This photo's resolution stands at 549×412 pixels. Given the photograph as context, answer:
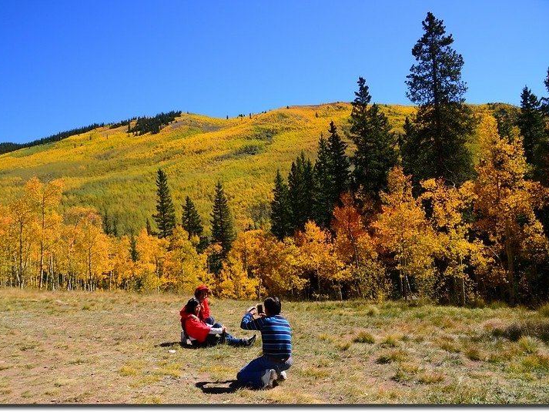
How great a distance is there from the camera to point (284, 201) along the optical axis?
53.4 m

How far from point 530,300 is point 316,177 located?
2882cm

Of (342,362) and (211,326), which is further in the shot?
(211,326)

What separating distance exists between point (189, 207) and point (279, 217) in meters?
18.4

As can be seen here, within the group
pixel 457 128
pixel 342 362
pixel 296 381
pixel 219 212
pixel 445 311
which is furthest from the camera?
pixel 219 212

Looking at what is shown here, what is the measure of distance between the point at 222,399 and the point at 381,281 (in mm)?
24222

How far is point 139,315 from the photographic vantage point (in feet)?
56.5

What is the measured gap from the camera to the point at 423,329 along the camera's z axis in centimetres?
1236

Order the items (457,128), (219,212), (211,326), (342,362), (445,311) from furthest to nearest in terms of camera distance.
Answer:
(219,212), (457,128), (445,311), (211,326), (342,362)

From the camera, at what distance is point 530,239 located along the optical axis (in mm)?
21981

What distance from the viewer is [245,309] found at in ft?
69.9

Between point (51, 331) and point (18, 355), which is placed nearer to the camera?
point (18, 355)

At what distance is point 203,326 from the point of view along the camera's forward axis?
413 inches

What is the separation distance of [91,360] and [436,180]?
20840mm

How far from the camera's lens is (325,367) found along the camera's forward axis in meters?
8.34

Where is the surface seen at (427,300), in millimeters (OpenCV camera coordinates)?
(8361, 5178, 21506)

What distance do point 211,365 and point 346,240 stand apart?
1043 inches

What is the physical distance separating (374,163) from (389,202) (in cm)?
993

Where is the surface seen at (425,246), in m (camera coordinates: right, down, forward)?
(8.73, 2.32, 22.79)

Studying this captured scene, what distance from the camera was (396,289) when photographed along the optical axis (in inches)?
1358

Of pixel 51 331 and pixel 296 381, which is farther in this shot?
pixel 51 331

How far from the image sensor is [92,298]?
911 inches

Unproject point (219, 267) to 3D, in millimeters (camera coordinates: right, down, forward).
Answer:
(-9969, 11063, 69395)
